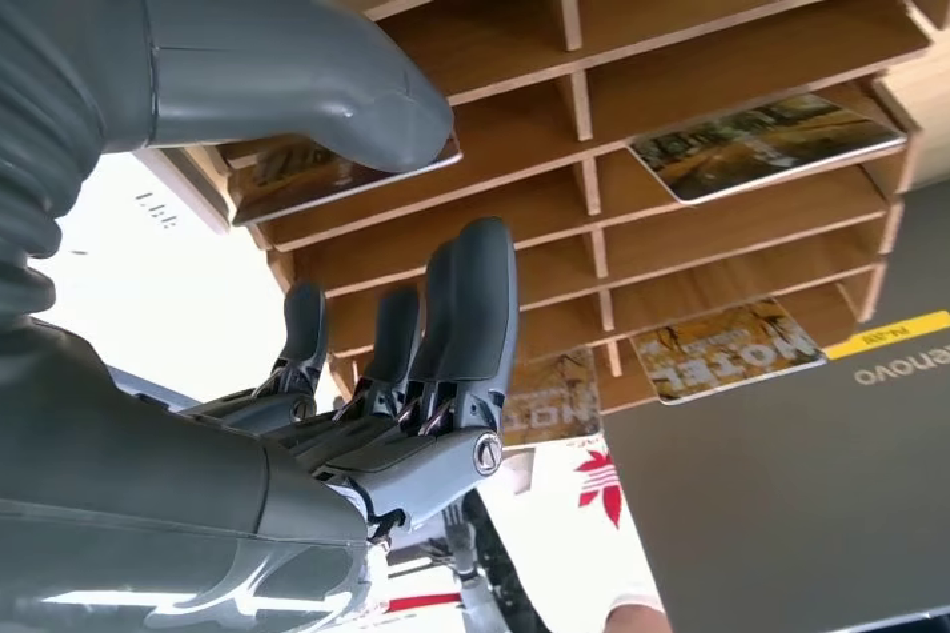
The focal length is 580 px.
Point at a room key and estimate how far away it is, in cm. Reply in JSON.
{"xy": [765, 145], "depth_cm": 14.5}
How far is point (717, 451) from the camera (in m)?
0.334
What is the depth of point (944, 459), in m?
0.291
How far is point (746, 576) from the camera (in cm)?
28.9
